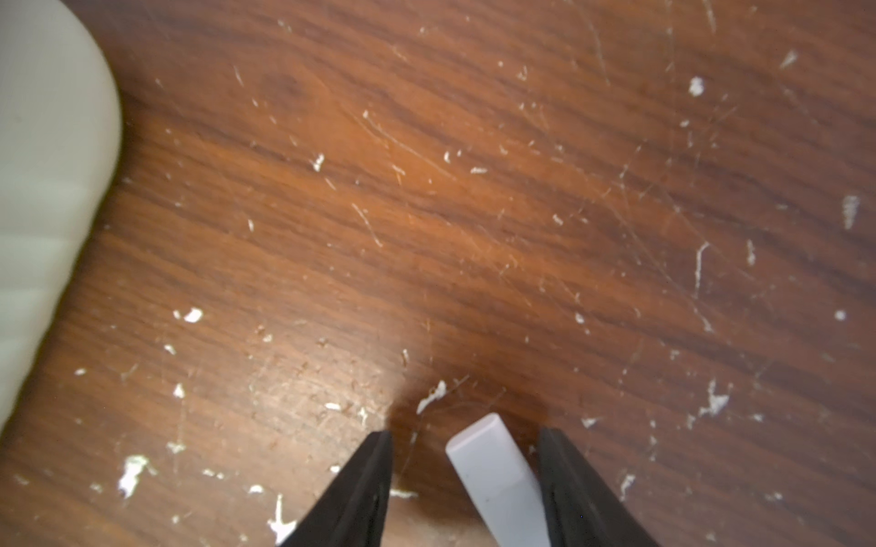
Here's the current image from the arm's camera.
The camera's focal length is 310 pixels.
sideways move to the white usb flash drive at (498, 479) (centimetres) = 1 right
